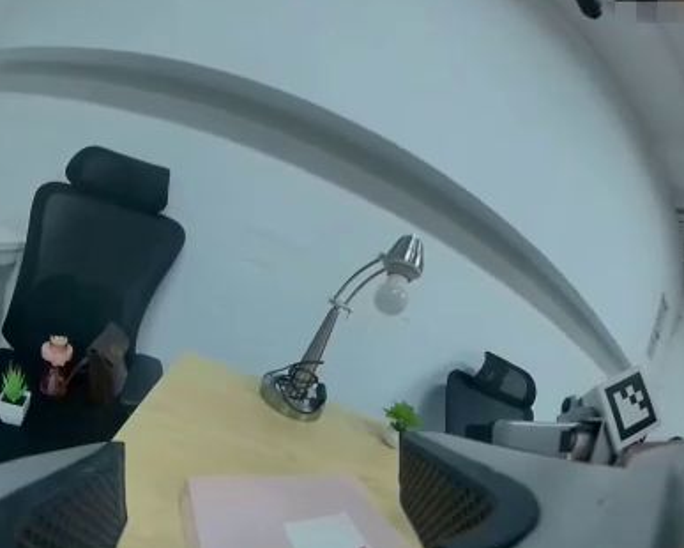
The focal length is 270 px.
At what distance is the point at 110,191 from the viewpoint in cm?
62.5

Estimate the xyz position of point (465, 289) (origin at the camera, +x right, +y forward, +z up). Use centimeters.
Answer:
(53.0, 116.3, -5.4)

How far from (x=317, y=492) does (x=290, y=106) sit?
973 mm

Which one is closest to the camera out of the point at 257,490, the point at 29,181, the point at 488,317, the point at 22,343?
the point at 257,490

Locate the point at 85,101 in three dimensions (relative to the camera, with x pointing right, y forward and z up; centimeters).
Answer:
(-87.6, 63.0, 70.9)

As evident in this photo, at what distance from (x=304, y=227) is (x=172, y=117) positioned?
0.612 m

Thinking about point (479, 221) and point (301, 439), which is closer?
point (301, 439)

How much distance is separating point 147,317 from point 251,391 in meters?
0.588

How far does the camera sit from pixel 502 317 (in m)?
1.253

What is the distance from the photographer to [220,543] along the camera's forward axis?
0.135 metres

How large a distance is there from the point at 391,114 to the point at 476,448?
95.5 centimetres

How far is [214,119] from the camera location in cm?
80.3

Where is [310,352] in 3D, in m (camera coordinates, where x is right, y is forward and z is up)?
(-0.062, 0.540, -0.163)

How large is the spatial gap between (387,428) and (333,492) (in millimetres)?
325

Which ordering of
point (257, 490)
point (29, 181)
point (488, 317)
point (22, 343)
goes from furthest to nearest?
point (488, 317)
point (29, 181)
point (22, 343)
point (257, 490)

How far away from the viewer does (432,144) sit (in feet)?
2.907

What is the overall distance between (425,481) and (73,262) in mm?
948

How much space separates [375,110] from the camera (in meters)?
0.818

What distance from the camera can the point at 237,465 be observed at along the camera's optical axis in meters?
0.280

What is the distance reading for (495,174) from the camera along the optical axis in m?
0.977

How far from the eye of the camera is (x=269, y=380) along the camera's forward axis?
521mm

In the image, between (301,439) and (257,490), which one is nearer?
(257,490)

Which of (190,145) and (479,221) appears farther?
(479,221)
